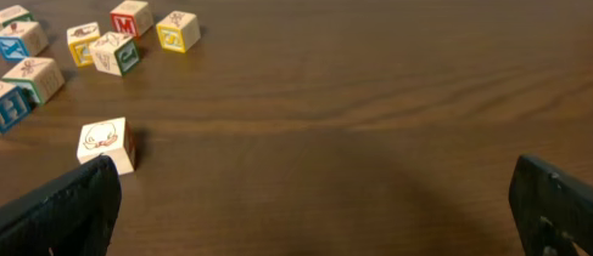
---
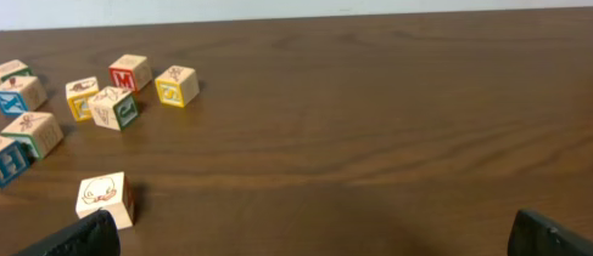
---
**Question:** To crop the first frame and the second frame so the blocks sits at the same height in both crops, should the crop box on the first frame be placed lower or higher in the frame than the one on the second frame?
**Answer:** Higher

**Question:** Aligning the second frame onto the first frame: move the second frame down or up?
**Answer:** Up

